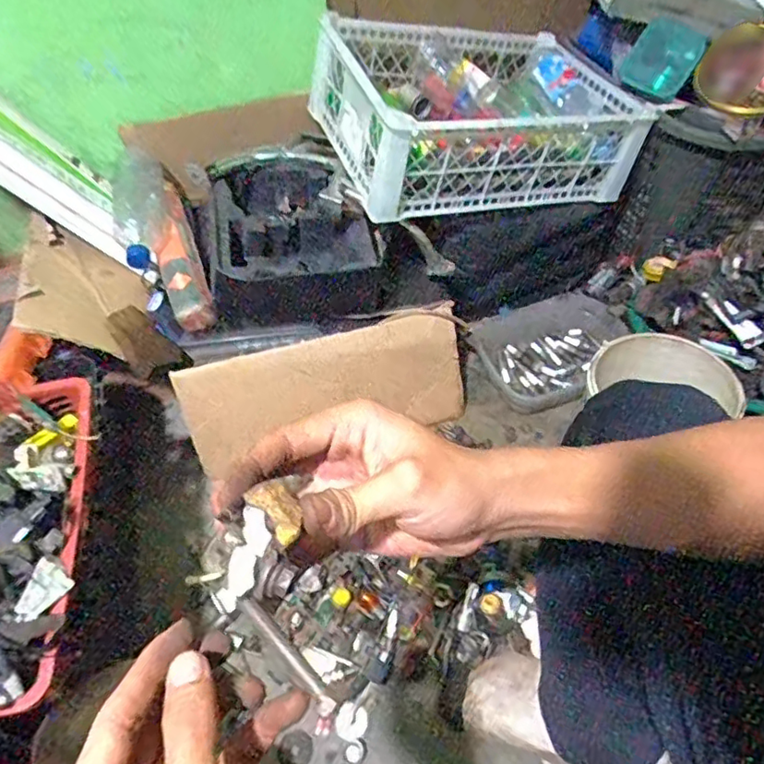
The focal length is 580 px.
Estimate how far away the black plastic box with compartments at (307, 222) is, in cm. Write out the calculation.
Edges: (211, 243), (384, 243)
True size ≈ 26.0 cm
Size in the image = 384 − 211 = 173 px
Depth = focal length × true size / size in the image = 580 × 26.0 / 173 = 87.2 cm
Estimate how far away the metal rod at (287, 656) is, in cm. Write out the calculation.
Edges: (244, 598), (332, 711)
True size ≈ 5.6 cm
Size in the image = √((332 − 244)² + (711 − 598)²) = 143 px
Depth = focal length × true size / size in the image = 580 × 5.6 / 143 = 22.7 cm
